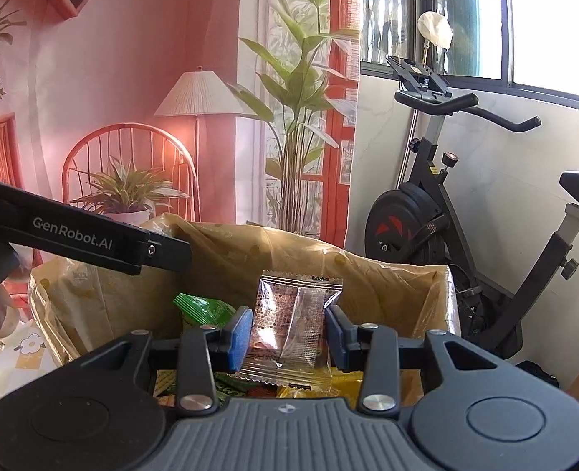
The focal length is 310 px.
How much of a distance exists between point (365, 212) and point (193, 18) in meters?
1.119

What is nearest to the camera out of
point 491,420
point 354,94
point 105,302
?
point 491,420

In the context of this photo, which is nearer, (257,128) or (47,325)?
(47,325)

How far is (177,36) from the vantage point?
25.66 inches

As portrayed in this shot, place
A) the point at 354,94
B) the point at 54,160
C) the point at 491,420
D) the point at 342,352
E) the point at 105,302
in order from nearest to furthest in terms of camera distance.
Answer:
the point at 491,420 → the point at 342,352 → the point at 105,302 → the point at 54,160 → the point at 354,94

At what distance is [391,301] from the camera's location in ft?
0.805

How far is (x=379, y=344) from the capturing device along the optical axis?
82 millimetres

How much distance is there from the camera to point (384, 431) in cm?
4.7

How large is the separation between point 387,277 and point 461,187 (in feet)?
3.751

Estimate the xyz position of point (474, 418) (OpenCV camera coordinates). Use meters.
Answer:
(0.036, 0.036, 0.045)

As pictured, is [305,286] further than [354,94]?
No

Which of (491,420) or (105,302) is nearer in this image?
(491,420)

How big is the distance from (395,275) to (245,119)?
2.307ft

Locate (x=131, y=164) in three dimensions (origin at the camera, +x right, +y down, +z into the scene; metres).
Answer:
(-0.425, -0.190, 0.748)

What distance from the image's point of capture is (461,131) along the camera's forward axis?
43.34 inches

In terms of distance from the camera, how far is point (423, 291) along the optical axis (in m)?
0.233

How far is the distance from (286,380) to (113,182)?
80.9 cm

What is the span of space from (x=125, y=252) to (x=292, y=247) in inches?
6.65

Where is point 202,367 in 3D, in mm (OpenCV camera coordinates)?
(-21, 32, 69)

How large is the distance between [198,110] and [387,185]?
39.58 inches

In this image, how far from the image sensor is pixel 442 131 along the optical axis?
118.6cm

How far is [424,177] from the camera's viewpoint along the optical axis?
1.012 m

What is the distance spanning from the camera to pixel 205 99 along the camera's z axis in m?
0.750
